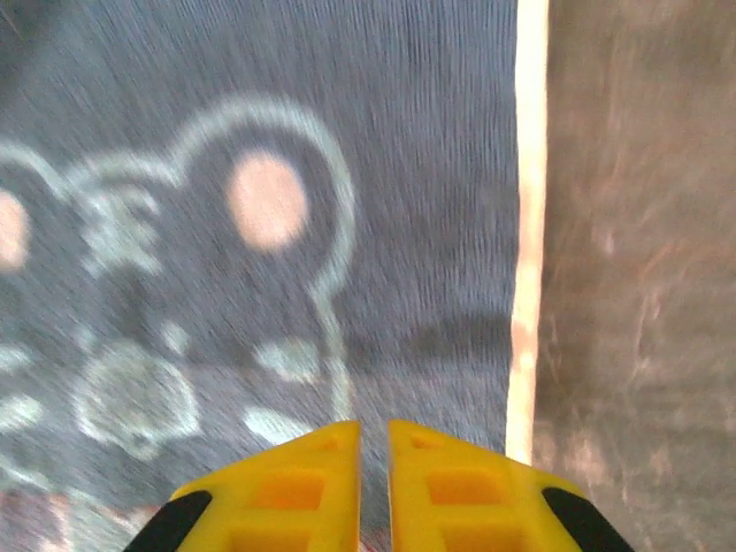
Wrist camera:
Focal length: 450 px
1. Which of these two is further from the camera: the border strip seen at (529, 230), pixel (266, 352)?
pixel (266, 352)
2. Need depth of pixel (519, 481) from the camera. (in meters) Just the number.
0.066
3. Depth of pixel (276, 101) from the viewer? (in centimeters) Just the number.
12.9
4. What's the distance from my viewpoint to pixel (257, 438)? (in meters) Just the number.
0.143
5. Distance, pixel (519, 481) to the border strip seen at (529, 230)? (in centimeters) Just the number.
6.6
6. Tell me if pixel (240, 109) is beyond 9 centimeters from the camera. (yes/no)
yes
